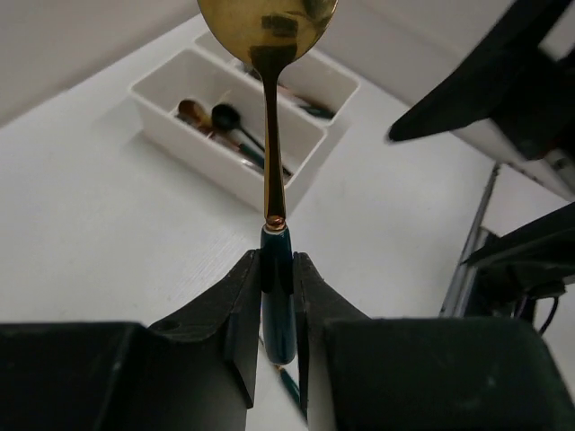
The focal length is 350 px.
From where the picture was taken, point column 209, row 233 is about 513 mm away.
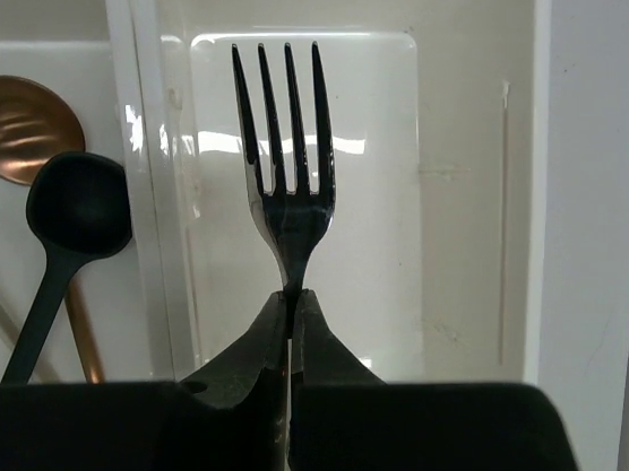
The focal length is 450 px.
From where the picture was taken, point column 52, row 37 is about 204 mm away.
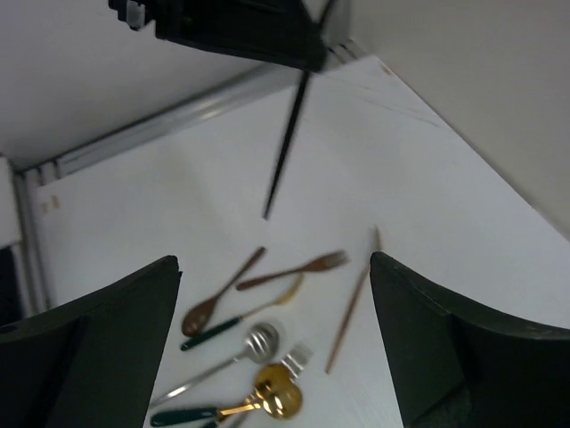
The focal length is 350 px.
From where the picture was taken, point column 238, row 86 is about 726 mm away.
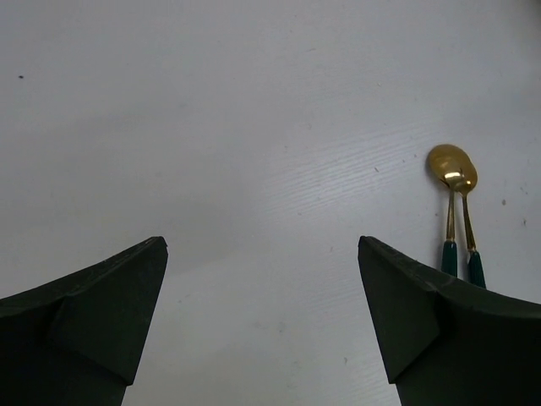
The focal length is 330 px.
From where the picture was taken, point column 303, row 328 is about 301 mm away.
